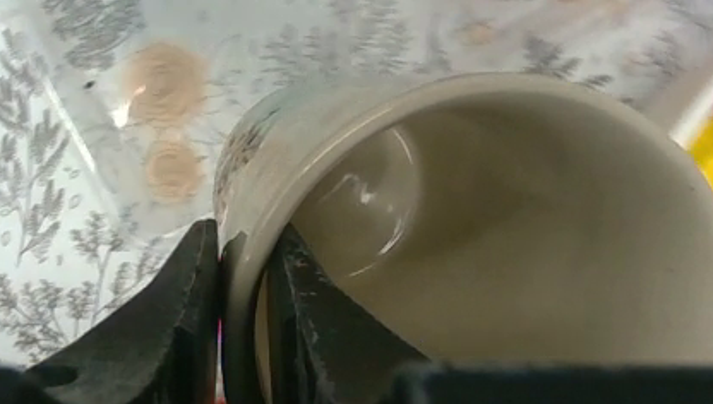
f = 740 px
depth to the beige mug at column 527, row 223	7.2 in
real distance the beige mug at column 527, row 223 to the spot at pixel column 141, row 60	8.9 in
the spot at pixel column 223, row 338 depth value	4.7 in
